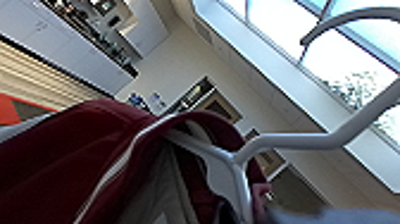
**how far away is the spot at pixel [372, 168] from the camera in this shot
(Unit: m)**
2.882 m

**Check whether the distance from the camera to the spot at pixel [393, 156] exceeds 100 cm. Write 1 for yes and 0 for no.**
1

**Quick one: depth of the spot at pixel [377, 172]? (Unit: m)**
2.860 m

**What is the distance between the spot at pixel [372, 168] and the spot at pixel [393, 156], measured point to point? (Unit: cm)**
33.8 cm

